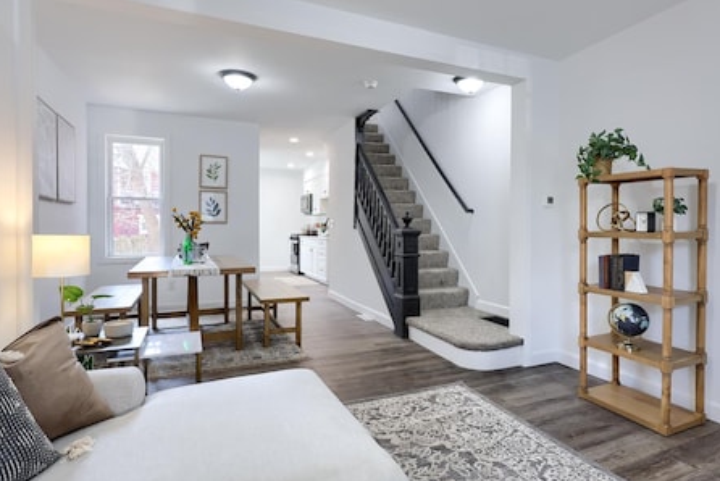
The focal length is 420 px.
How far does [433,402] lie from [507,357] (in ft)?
3.18

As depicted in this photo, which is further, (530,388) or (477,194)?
(477,194)

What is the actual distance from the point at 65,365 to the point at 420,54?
268cm

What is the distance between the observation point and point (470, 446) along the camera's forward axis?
220 cm

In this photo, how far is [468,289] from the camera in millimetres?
4749

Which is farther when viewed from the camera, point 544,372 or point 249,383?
point 544,372

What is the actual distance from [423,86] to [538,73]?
4.03 ft

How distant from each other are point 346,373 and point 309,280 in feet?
19.5

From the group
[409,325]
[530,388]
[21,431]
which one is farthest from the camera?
[409,325]

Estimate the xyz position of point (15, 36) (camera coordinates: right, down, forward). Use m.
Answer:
(-1.67, -1.00, 2.27)

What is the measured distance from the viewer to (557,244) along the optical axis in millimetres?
3431

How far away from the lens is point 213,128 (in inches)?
238

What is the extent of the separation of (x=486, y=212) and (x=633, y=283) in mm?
2089

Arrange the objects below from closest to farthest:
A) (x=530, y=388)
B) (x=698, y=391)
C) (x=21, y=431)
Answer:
1. (x=21, y=431)
2. (x=698, y=391)
3. (x=530, y=388)

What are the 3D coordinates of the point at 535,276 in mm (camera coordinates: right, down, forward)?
(1477, 303, 3391)

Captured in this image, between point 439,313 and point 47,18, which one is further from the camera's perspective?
point 439,313

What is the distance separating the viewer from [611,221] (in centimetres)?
283

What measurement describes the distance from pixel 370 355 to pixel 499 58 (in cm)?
272

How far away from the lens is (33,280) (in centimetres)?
246

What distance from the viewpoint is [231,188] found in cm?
618

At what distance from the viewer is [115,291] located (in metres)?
4.37

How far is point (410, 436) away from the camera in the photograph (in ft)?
7.63

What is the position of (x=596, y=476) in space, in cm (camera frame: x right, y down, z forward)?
(111, 111, 187)
